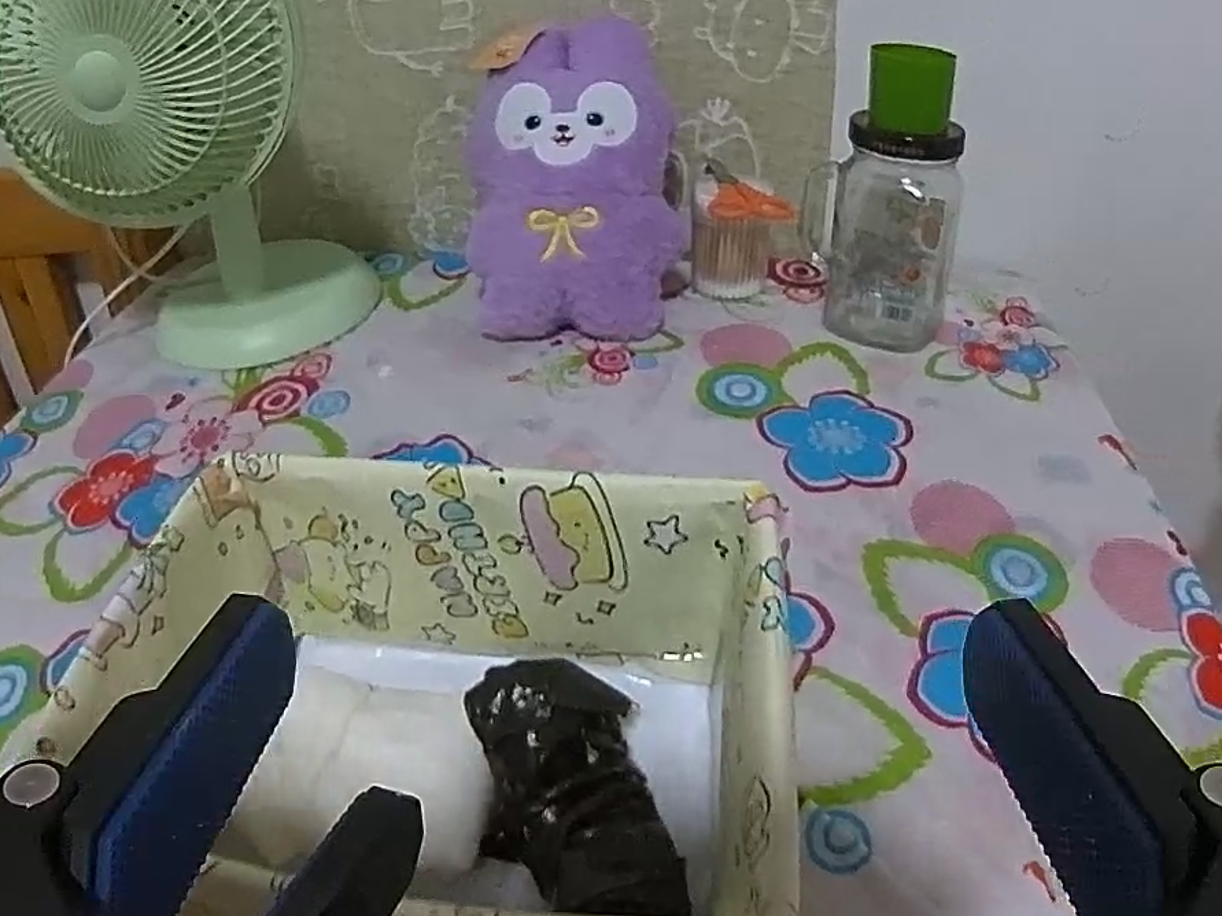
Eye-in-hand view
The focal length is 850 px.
Prompt: Sweeping the green desk fan @ [135, 33] closer to the purple plush toy @ [576, 237]: fingers go on which side of the green desk fan @ [135, 33], right or left, in the camera view?
A) left
B) right
Response: A

Prompt: If x-coordinates increased from the right edge toward the left edge, would the purple plush toy @ [576, 237] have a higher x-coordinate than the green desk fan @ [135, 33]?
A) yes
B) no
Response: B

Prompt: Scanning the photo from top to bottom, do you reach the green desk fan @ [135, 33] before the purple plush toy @ [576, 237]?
A) yes
B) no
Response: A

